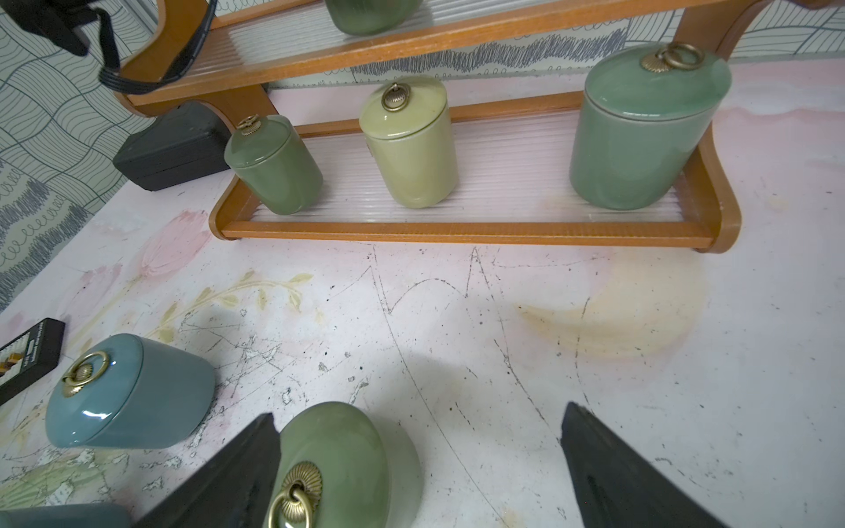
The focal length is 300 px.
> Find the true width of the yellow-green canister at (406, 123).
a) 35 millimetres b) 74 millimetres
b)
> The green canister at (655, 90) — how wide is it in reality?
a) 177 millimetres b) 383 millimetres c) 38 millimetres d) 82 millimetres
d)
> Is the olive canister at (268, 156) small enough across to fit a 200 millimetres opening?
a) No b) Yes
b)
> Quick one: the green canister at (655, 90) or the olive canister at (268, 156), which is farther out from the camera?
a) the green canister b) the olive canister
b)
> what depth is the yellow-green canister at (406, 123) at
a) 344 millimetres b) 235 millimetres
b)
